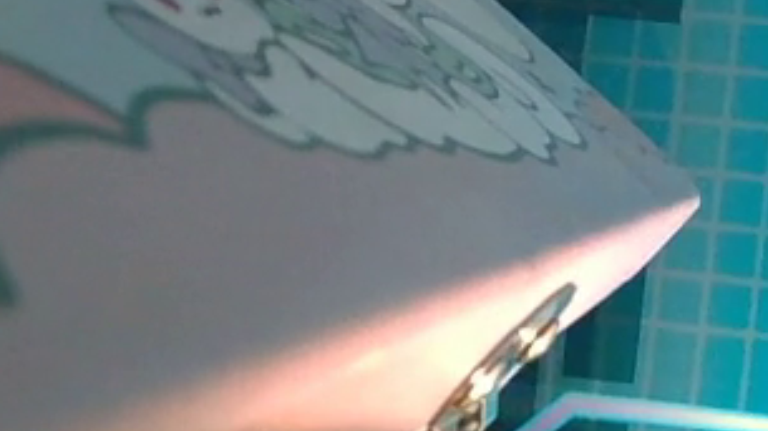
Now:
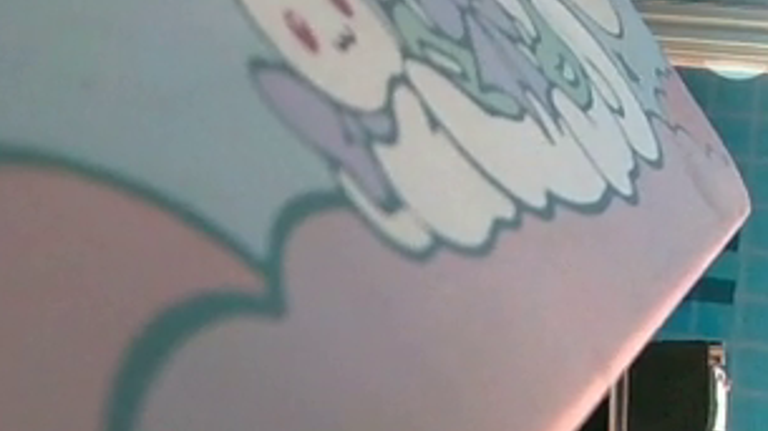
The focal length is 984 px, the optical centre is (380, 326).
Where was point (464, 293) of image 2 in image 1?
moved
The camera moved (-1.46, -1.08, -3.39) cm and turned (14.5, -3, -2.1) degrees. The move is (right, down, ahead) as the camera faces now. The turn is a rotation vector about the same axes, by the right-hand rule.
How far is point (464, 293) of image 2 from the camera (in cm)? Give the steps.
Same point in image 1: it moved, so can't triangulate
Depth ≈ 8.2 cm
